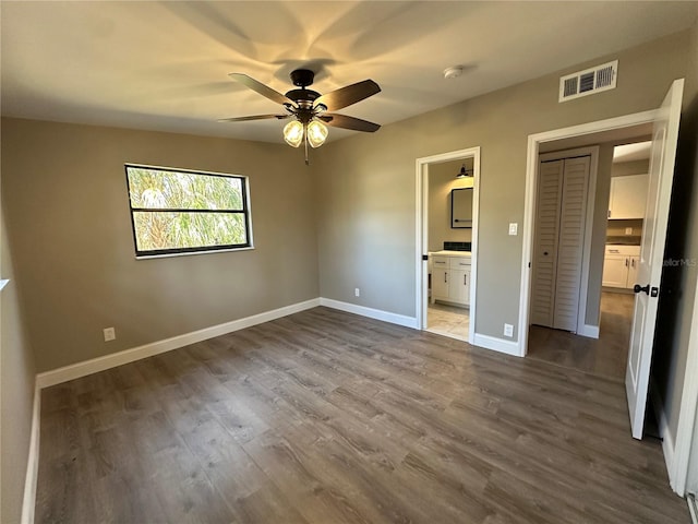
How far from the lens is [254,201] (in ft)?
13.6

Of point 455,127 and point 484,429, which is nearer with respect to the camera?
point 484,429

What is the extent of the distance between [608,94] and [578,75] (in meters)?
0.27

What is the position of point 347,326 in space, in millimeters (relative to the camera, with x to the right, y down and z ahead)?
(-22, 867, 4027)

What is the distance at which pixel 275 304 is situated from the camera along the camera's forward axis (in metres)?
4.50

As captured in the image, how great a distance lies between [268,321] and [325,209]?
1905 mm

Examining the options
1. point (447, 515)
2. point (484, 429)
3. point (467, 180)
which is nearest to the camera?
point (447, 515)

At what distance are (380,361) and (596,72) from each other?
3000 millimetres

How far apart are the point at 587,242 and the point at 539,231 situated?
0.50 m

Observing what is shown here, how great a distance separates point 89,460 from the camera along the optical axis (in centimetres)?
188

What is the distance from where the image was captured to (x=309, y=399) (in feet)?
8.03

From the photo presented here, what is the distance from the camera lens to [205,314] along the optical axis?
381cm

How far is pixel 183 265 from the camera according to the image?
11.8 ft

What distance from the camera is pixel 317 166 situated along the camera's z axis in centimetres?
470

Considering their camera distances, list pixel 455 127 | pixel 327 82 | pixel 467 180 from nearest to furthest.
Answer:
pixel 327 82
pixel 455 127
pixel 467 180

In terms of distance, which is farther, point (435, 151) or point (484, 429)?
point (435, 151)

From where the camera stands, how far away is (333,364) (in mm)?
3018

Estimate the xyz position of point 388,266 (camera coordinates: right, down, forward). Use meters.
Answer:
(0.54, 0.07, 4.07)

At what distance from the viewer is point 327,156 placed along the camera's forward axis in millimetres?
4539

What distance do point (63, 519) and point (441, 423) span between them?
2.15 meters

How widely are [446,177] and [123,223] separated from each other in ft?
15.3

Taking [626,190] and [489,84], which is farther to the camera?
[626,190]

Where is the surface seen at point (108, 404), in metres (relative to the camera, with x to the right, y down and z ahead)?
(-1.97, 1.17, 2.47)
